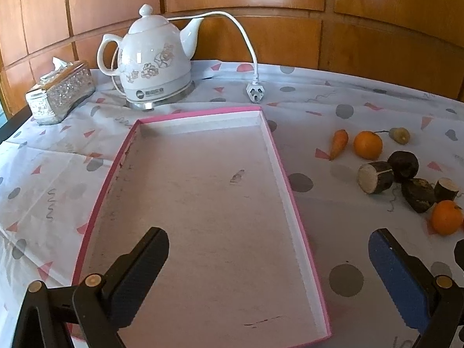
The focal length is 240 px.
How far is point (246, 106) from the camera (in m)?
0.37
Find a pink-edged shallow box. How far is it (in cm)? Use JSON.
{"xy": [236, 288], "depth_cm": 16.5}
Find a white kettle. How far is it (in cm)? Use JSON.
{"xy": [153, 68], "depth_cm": 37.0}
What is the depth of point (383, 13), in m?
0.40
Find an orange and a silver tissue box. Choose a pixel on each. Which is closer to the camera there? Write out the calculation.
Orange: pixel (368, 144), depth ≈ 29.6 cm
Silver tissue box: pixel (73, 78), depth ≈ 41.8 cm
Depths: 29.6 < 41.8
Answer: orange
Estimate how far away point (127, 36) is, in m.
0.35
